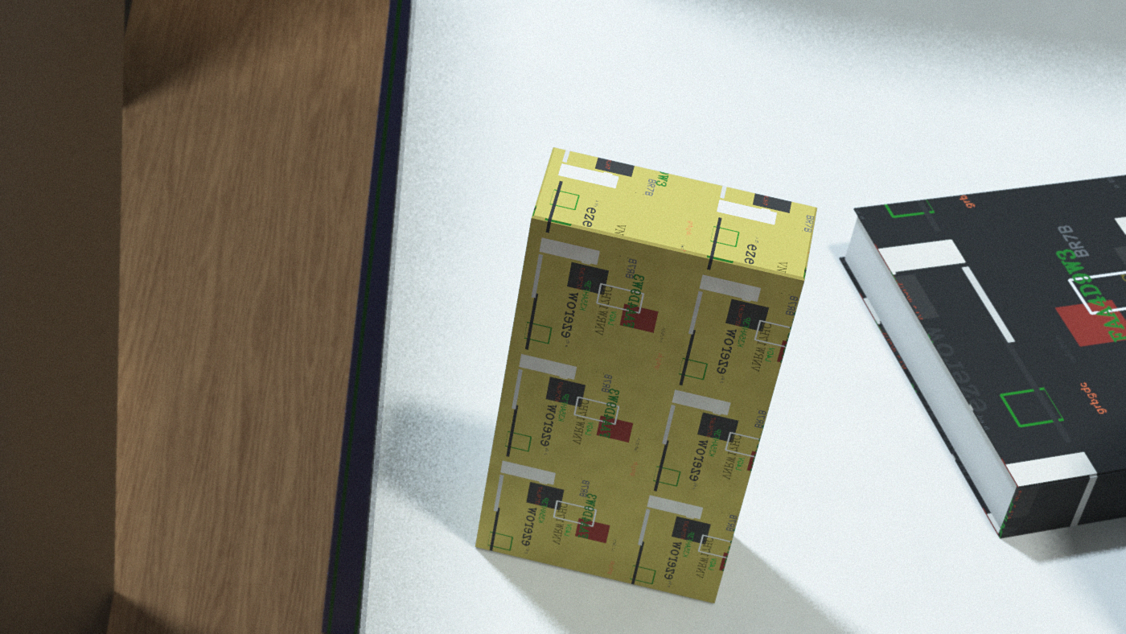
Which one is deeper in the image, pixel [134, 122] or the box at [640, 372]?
Pixel [134, 122].

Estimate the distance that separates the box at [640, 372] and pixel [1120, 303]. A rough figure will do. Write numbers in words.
Twenty-nine centimetres.

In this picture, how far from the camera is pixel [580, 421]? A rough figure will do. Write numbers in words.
Ninety centimetres.

